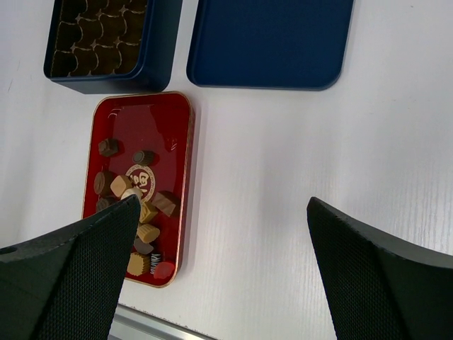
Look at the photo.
Along the tool axis, the chocolate @ [107, 146] sits beyond the tool tip by 19 centimeters.
From the end effector fingertips to the red tray @ [154, 123] it is 25 centimeters.
To line up with the chocolate @ [107, 146], the gripper must shift left.
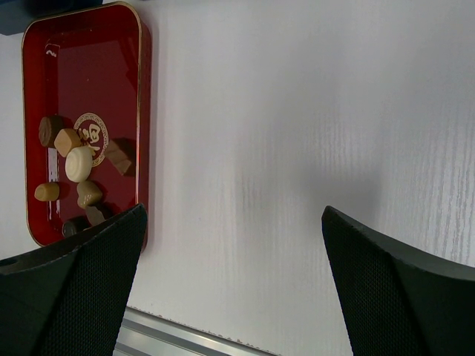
Along the tool axis, the red tray @ [87, 57] sits beyond the tool tip by 19 centimeters.
From the end effector fingertips to the chocolate @ [50, 124] it is 26 centimeters.
To line up with the red tray @ [87, 57], the gripper must shift left.
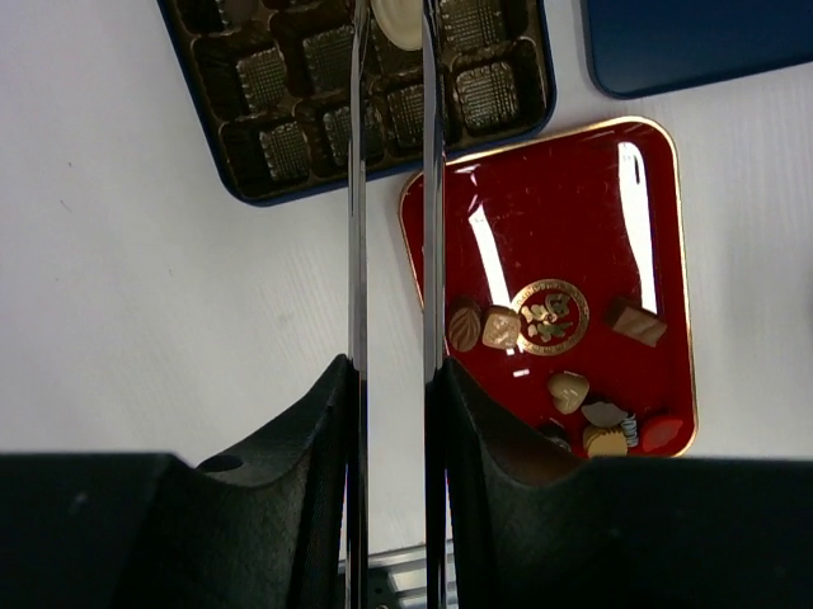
Along the tool axis, the cream heart @ [568, 387] sits beyond the tool tip by 10 centimeters.
From the end effector fingertips to the red tray @ [535, 215] it is 21 centimeters.
To line up with the cream heart @ [568, 387], the gripper must shift right.
